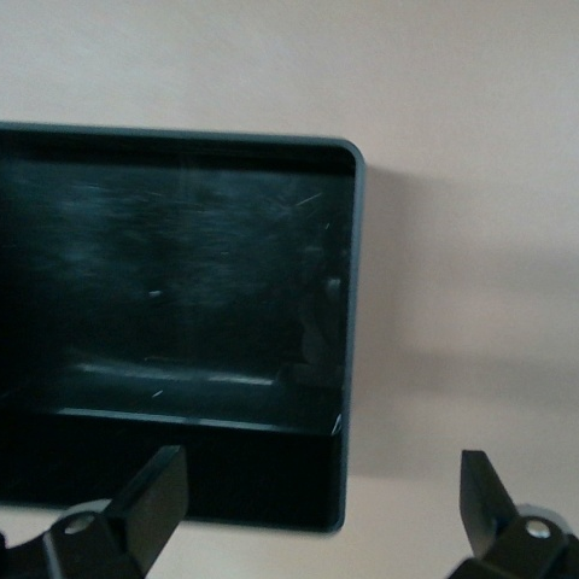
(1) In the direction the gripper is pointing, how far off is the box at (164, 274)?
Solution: ~0.20 metres
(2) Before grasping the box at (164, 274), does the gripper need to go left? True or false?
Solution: true
